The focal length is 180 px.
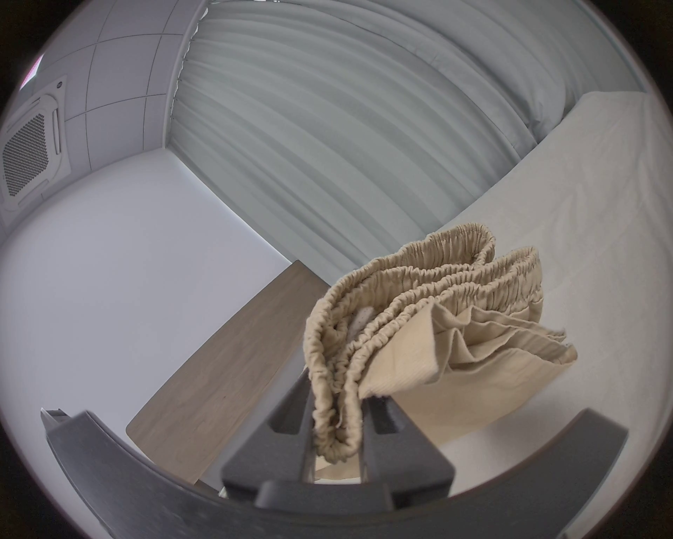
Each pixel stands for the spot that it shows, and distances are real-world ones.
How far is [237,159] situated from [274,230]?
1.986ft

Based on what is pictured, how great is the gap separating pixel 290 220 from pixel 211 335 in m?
0.86

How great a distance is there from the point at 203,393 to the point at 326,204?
47.53 inches

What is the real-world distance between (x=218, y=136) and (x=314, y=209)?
0.98 metres

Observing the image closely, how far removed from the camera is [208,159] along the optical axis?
46.15 inches

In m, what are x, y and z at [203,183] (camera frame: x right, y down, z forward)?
(-1.205, -0.794, 1.339)

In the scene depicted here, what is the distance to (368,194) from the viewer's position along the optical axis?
92.7cm

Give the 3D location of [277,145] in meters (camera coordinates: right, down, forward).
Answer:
(-0.349, -0.751, 0.945)

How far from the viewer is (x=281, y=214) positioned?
1207 mm

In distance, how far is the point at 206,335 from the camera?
33.21 inches

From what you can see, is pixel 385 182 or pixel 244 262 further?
pixel 244 262

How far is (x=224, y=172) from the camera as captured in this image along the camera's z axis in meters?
1.19

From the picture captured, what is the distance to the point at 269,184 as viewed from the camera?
1.13 meters

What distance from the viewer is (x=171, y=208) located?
42.66 inches

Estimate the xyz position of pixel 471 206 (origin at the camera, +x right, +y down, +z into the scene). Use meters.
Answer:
(0.618, -0.288, 0.680)

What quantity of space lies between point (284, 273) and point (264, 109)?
1091mm

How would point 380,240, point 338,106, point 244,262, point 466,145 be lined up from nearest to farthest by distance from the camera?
point 466,145
point 338,106
point 380,240
point 244,262

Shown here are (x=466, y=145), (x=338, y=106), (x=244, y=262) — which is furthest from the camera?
(x=244, y=262)

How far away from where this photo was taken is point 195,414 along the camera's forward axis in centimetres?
55.8

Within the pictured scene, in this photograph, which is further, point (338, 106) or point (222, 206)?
point (222, 206)

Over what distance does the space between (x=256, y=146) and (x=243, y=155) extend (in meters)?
0.15

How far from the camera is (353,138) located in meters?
0.78
